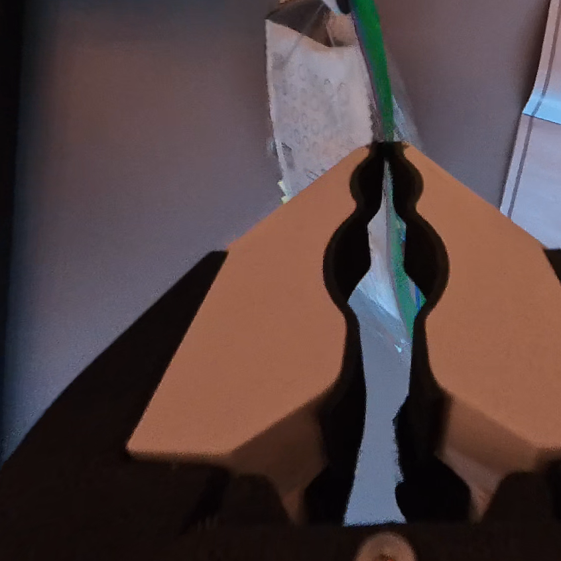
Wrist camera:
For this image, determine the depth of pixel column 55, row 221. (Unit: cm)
32.0
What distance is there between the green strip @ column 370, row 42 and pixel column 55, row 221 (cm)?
24.0
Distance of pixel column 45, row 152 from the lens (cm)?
31.9
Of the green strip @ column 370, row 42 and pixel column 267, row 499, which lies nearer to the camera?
pixel column 267, row 499
